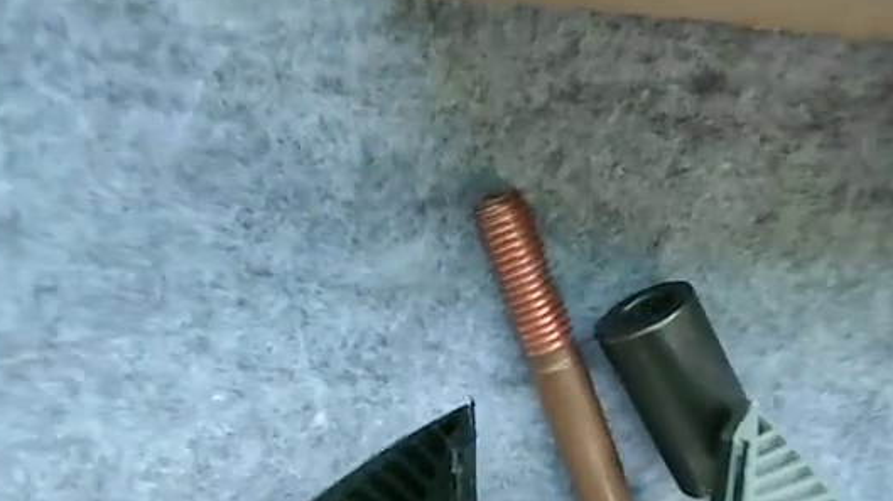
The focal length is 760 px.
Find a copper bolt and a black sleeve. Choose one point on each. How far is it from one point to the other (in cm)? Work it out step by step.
Copper bolt: at (562, 392), depth ≈ 12.2 cm
Black sleeve: at (664, 361), depth ≈ 11.6 cm
Gap across the image ≈ 1.6 cm
Depth gap = 12.2 − 11.6 = 0.6 cm
Total distance = √(gap across the image² + depth gap²) = √(1.6² + 0.6²) = 1.7 cm
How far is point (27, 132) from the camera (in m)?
0.116
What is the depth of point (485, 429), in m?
0.132
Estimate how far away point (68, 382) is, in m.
0.128
